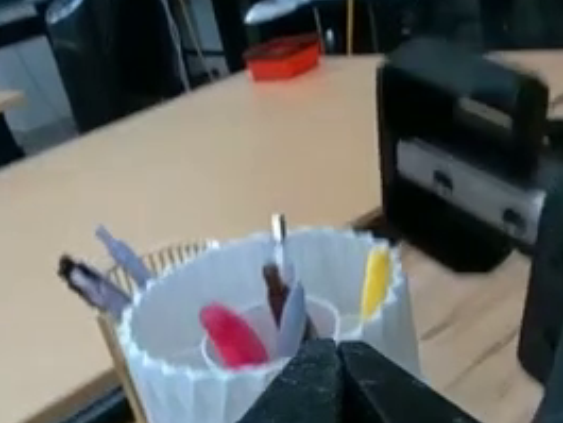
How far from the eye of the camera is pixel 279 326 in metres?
0.26

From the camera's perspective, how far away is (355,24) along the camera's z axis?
2694 mm

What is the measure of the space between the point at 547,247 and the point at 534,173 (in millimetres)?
28

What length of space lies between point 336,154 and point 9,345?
0.43 m

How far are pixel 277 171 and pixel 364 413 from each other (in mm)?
728

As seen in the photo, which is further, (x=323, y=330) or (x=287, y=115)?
(x=287, y=115)

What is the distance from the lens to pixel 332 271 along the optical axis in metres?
0.31

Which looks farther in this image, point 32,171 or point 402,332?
point 32,171

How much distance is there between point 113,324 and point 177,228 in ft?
1.21

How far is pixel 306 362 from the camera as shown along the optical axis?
95 millimetres

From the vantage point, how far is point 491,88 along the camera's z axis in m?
0.15

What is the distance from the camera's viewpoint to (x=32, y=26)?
3.34 m

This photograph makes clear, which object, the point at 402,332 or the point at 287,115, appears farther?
the point at 287,115

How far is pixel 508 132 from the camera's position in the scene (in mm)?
156

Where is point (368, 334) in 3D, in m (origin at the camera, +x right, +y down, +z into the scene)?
(0.030, 0.044, 0.241)

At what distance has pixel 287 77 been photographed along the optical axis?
4.241 feet

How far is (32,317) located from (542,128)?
20.72 inches

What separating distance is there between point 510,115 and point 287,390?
9.3cm

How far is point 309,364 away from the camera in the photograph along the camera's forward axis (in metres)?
0.09

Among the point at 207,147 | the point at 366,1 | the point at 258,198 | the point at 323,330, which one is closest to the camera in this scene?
the point at 323,330

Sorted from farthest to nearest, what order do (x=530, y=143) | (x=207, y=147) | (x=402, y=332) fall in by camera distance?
(x=207, y=147) → (x=402, y=332) → (x=530, y=143)

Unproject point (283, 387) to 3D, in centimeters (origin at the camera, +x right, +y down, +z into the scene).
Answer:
(0.0, 2.2, 8.5)

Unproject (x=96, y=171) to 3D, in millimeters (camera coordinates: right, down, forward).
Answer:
(-267, -57, 981)
